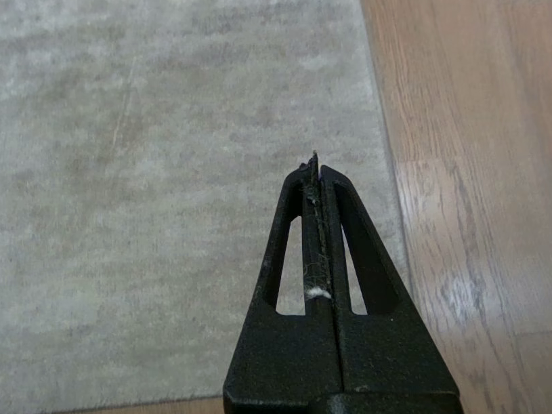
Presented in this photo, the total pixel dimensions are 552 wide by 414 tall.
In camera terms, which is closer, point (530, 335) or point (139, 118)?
point (530, 335)

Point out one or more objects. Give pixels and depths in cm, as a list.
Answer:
- rug (81, 156): 76.0 cm

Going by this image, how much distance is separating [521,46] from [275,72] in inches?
18.29

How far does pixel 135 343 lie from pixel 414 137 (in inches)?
22.31

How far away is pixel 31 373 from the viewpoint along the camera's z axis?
0.661 m

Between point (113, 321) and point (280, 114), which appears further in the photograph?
point (280, 114)

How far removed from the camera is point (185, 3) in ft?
2.787

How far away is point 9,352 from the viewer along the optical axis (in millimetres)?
672

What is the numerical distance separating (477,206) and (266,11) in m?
0.526

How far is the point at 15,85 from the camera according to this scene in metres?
0.803

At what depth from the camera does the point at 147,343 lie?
2.181 ft

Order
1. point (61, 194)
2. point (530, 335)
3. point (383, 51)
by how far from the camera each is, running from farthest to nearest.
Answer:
point (383, 51) → point (61, 194) → point (530, 335)

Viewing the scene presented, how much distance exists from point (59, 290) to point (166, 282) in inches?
6.75

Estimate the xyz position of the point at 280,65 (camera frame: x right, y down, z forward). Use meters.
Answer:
(0.007, -0.258, 0.804)

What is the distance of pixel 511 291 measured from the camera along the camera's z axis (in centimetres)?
68.1

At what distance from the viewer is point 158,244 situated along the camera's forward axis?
0.709 meters

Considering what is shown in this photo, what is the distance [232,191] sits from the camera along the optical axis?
733mm

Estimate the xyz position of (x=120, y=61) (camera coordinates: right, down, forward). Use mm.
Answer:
(-287, -269, 814)
